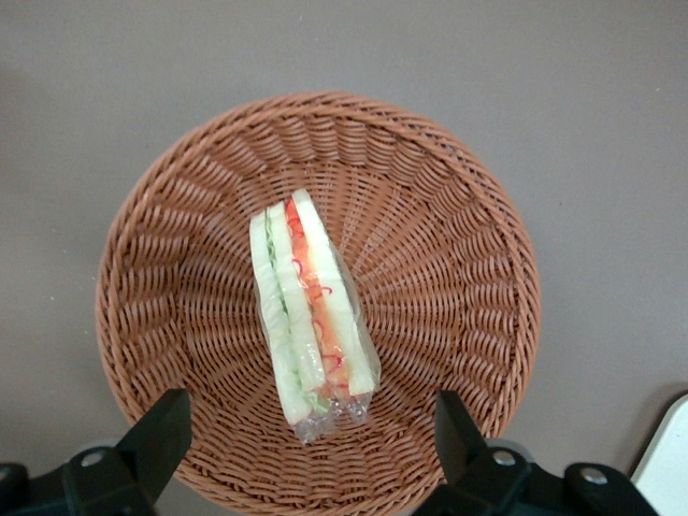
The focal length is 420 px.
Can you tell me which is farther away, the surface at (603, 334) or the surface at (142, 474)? The surface at (603, 334)
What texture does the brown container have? Woven, like wicker
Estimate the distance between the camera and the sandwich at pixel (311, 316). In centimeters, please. 22.2 cm
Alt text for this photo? A wrapped sandwich lies in a round brown wicker basket on a grey surface, with black gripper fingers at the bottom edge.
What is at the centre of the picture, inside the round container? A sandwich in clear wrap
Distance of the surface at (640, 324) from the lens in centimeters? 33.7 cm
